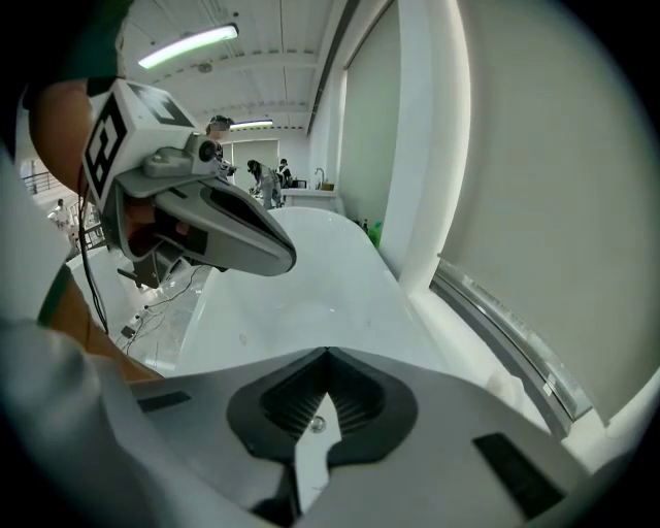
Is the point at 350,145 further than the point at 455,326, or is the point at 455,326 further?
the point at 350,145

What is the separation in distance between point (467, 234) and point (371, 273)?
39.8 cm

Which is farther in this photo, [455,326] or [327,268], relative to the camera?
[327,268]

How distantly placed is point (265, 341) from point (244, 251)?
0.774 metres

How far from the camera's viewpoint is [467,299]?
0.552 metres

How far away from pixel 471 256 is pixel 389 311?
345 mm

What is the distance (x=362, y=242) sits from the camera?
2.550 ft

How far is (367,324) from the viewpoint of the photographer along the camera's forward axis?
0.641m

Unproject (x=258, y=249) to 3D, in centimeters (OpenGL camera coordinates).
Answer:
(-4.7, 1.1, -9.8)

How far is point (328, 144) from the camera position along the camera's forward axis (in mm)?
1645

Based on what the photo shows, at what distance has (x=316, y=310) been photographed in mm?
918

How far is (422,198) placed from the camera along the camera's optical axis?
1.522ft

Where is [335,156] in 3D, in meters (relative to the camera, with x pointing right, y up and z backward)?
(0.078, 1.367, -1.716)

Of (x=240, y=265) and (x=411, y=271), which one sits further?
(x=411, y=271)

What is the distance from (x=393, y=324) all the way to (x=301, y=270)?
2.066 feet

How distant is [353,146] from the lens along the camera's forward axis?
1.310 m

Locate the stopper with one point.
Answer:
(317, 425)

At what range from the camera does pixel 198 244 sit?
8.1cm
